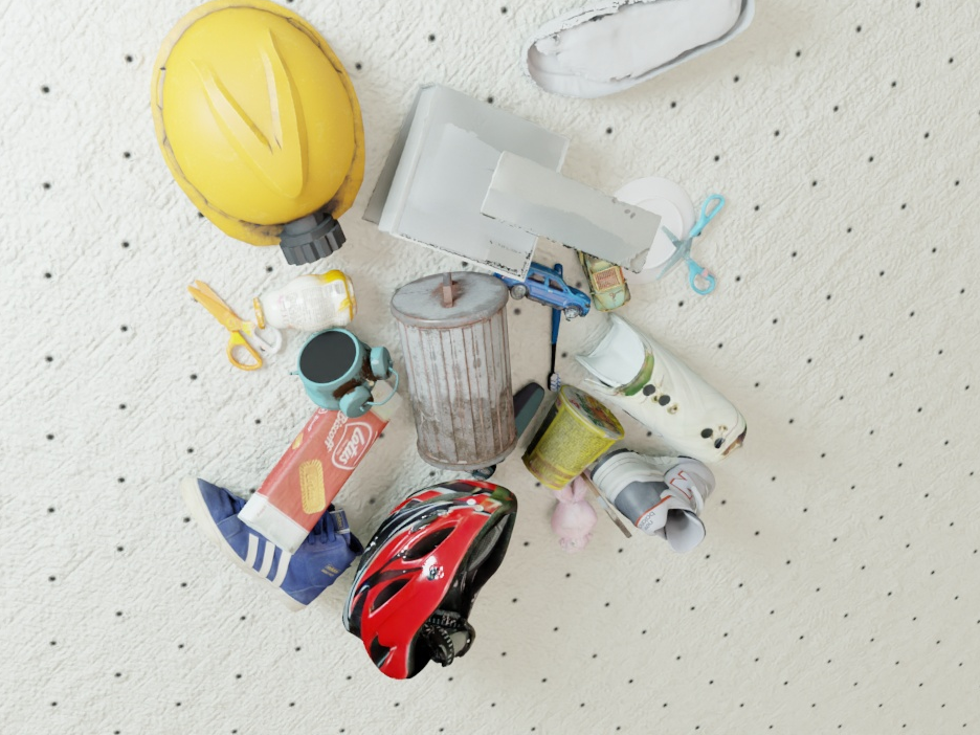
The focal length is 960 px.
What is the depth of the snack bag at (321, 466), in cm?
109.5
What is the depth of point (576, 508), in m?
1.257
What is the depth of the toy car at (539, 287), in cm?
111.9
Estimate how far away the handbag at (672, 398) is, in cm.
118.8
